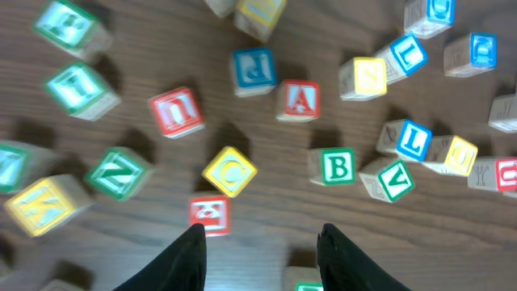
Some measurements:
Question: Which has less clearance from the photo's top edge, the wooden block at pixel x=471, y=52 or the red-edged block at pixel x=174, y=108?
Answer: The wooden block

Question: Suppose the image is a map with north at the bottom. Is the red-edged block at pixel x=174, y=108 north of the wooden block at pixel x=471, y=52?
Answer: Yes

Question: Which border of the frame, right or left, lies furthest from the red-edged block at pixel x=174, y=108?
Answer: Right

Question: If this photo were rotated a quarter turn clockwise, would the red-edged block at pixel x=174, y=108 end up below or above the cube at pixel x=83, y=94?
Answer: Below

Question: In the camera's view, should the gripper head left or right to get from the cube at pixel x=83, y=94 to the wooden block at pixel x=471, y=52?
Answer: Right

